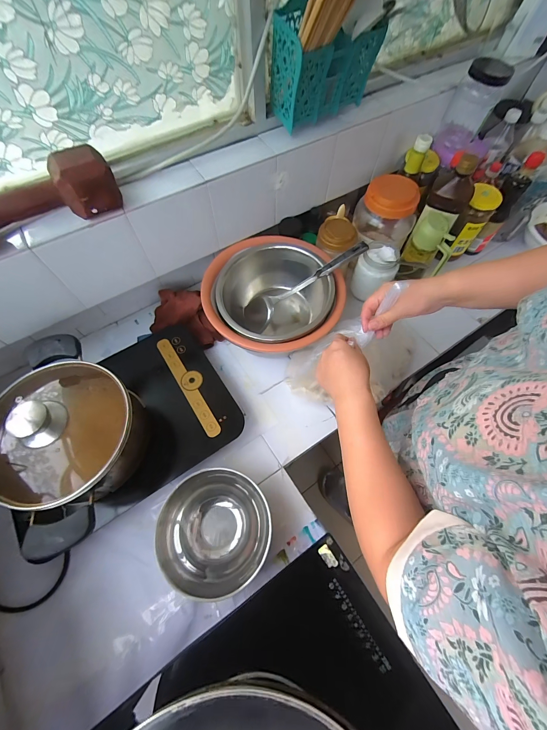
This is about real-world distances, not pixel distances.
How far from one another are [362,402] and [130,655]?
50.8cm

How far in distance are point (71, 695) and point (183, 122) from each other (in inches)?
35.80

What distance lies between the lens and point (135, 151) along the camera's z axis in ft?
1.576

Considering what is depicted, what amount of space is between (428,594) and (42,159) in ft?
2.307

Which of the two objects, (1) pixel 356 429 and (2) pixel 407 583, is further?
(1) pixel 356 429

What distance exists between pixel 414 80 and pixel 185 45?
0.538 meters

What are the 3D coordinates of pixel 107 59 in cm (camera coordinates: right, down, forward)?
(-23.2, -42.5, 39.4)

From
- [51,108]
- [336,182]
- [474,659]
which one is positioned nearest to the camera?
[474,659]

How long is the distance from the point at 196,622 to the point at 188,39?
2.924 feet

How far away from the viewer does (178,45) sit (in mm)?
425

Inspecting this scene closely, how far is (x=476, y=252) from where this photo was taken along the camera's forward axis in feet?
2.588

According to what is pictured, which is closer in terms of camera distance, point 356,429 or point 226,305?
point 356,429

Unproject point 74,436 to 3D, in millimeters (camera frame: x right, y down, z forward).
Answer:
(-337, 120, 478)

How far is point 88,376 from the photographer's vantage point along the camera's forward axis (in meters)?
0.485

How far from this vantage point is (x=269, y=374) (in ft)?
2.096

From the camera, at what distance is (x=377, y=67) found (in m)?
0.603

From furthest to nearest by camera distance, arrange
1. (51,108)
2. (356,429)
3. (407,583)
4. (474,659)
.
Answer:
1. (51,108)
2. (356,429)
3. (407,583)
4. (474,659)

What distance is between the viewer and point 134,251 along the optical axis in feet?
1.766

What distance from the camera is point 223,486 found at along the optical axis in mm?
482

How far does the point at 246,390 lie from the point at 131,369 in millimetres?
371

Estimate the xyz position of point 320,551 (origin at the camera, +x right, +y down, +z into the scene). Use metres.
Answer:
(0.069, 0.275, 0.417)

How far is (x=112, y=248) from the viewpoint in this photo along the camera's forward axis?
505 millimetres

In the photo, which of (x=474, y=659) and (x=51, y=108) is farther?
(x=51, y=108)
